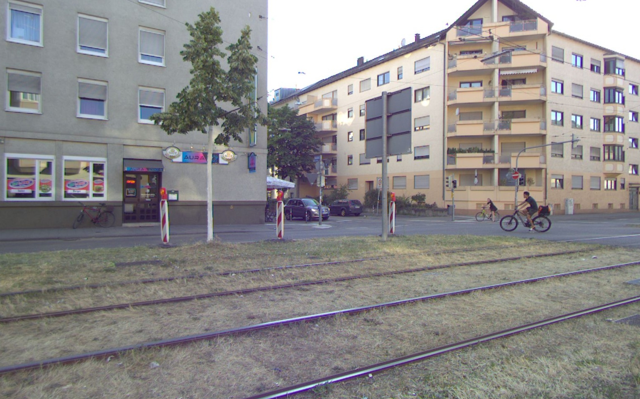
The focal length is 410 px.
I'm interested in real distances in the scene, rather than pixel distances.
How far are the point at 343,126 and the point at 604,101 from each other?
27.0 metres

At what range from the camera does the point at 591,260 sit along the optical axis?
9.09 m

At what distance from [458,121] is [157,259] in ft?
109

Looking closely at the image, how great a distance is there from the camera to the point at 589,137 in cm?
4129

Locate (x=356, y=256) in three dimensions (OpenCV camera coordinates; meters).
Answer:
(0.76, 1.16, 8.76)

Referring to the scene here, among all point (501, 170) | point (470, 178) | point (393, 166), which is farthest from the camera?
point (393, 166)

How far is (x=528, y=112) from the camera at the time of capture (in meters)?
37.2

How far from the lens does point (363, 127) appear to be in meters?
13.2

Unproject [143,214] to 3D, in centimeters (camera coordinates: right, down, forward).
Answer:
(-841, 68, 1908)

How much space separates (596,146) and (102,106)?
44.5 metres

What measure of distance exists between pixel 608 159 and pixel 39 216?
48.0 meters

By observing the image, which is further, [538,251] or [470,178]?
[470,178]

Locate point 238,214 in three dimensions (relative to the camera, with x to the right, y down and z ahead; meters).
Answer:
(-4.37, 0.79, 21.47)

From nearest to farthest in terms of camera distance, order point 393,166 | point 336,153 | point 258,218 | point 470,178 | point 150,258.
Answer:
point 150,258, point 258,218, point 470,178, point 393,166, point 336,153

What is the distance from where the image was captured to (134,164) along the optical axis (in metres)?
17.8

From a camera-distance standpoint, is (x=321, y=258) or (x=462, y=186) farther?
(x=462, y=186)

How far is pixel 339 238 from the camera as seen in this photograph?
11679 mm

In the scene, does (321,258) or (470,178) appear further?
(470,178)

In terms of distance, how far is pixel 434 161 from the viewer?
39.2 metres

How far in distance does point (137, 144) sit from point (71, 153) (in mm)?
2736

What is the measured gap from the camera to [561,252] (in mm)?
10291

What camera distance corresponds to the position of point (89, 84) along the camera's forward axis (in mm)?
17433

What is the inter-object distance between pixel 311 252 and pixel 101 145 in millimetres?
13205
